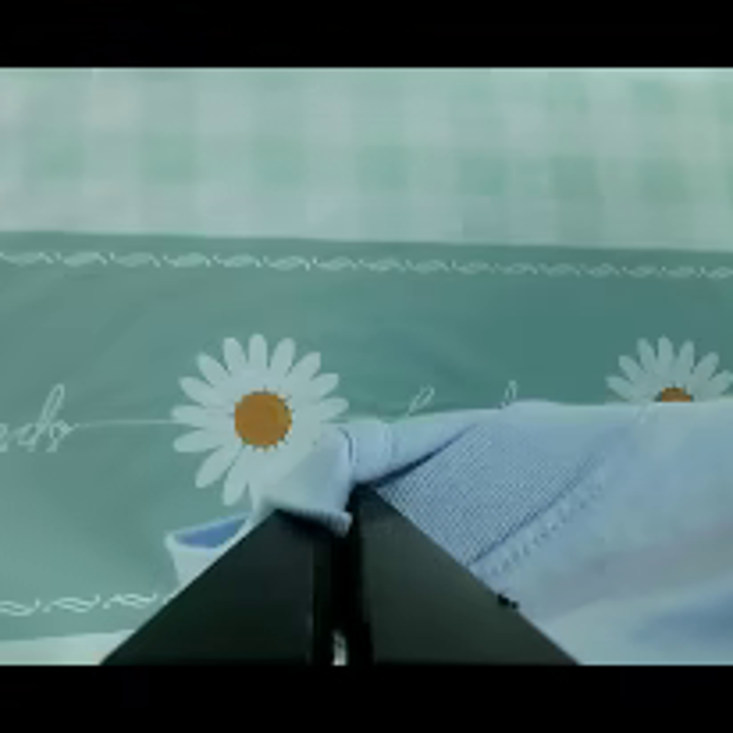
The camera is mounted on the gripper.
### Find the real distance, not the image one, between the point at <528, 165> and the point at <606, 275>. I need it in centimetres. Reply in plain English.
The Euclidean distance from the point at <528, 165> to the point at <606, 275> measures 10.4 centimetres.

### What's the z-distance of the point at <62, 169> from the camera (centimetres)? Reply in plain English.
From the lens, the point at <62, 169> is about 58.3 centimetres away.

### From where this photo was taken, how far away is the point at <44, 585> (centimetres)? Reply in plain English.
The camera sees the point at <44, 585> at a depth of 52.3 centimetres.

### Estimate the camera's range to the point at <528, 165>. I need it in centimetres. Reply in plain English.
From the lens, the point at <528, 165> is about 66.6 centimetres away.

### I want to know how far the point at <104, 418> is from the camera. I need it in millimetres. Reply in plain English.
The distance between the lens and the point at <104, 418> is 550 millimetres.

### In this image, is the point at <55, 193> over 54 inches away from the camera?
No

